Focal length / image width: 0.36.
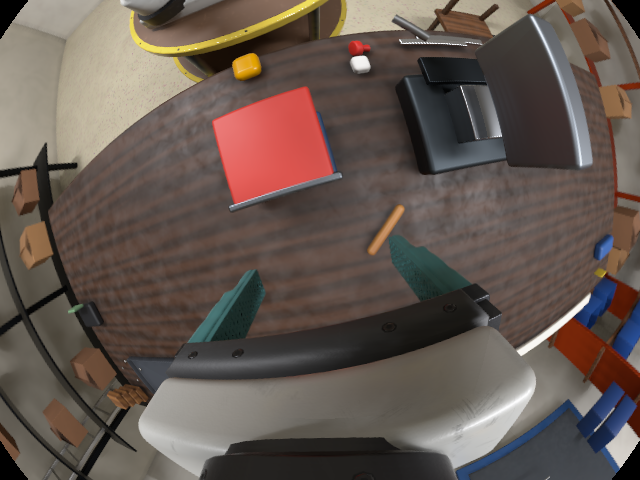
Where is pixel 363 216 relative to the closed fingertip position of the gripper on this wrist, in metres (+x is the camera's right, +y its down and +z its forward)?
(0.076, -0.065, 0.225)

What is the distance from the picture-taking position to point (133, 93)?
3.349 feet

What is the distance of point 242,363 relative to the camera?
62 mm

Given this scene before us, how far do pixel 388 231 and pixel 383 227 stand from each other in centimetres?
1.2

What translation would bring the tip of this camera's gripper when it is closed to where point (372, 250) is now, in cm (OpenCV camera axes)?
(9.2, -0.3, 22.4)

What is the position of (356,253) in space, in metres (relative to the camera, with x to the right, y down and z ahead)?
(0.069, 0.026, 0.428)

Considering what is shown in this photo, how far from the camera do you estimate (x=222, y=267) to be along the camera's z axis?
439mm

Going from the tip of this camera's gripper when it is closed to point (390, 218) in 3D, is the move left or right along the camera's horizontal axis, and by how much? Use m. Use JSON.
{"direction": "right", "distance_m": 0.123}

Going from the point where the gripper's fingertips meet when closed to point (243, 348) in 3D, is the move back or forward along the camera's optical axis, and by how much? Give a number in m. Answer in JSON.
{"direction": "back", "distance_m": 0.115}

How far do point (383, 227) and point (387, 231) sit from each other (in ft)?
0.034

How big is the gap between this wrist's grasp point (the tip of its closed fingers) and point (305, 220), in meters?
0.237

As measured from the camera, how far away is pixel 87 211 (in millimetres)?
405

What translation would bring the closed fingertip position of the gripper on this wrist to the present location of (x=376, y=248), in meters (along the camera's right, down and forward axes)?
(0.100, -0.006, 0.222)

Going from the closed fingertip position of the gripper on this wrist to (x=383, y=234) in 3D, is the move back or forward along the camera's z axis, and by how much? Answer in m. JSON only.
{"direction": "forward", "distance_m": 0.216}

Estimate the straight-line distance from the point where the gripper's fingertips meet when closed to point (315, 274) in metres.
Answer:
0.260

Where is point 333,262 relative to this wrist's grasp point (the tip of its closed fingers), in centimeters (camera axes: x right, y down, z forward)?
(2.2, 2.1, 24.9)

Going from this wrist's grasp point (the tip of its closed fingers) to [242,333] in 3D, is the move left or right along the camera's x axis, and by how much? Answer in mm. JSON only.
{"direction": "left", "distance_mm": 53}

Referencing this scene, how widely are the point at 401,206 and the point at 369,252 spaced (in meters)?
0.102

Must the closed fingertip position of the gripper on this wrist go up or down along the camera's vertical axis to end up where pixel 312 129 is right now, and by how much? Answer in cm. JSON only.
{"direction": "up", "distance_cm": 16.1}

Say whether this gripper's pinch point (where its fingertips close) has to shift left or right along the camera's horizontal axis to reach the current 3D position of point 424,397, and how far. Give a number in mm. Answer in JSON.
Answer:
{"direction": "right", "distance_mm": 18}
